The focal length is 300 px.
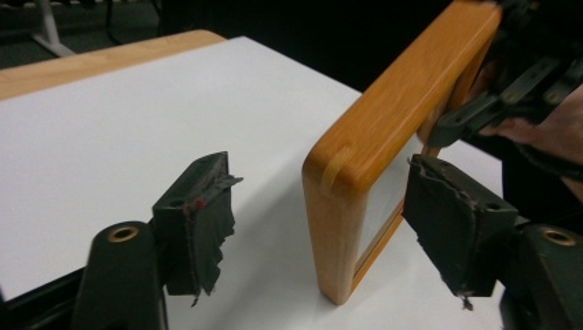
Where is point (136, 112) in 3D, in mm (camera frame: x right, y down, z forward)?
(-172, -59, 331)

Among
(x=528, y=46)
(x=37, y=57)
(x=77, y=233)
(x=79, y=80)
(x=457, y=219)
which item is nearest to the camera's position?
(x=457, y=219)

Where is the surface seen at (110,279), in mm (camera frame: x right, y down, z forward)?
(-33, 21, 53)

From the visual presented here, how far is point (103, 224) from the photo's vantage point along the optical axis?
223mm

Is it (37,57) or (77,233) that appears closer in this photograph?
(77,233)

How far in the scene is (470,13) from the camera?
0.523ft

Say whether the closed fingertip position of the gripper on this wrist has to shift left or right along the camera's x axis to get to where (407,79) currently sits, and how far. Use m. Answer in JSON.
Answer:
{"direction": "right", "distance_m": 0.042}

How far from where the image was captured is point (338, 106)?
46.9 centimetres

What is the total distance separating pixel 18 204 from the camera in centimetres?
21.8

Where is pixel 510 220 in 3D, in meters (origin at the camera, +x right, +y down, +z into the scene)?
(0.049, 0.012, 0.066)

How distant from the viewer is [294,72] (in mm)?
525

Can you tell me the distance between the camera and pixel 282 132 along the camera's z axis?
14.75 inches

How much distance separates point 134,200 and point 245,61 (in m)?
0.333

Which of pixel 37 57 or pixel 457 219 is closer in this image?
pixel 457 219

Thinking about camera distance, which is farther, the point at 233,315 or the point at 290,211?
the point at 290,211

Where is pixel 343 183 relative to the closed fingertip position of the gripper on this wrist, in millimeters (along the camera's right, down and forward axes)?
(8, 5, -6)

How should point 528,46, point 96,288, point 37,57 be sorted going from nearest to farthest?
point 96,288, point 528,46, point 37,57

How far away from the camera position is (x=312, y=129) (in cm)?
39.7

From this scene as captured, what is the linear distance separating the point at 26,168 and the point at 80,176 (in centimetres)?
4.0

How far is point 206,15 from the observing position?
3.879 feet

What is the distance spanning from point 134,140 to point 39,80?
17.4 centimetres

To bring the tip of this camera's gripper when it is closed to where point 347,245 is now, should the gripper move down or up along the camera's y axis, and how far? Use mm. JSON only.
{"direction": "down", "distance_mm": 35}

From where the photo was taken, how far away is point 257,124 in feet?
1.221

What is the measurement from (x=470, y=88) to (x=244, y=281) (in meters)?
0.215

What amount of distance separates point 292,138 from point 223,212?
0.288 metres

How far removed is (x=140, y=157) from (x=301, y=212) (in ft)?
0.529

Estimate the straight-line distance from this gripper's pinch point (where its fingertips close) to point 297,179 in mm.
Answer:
206
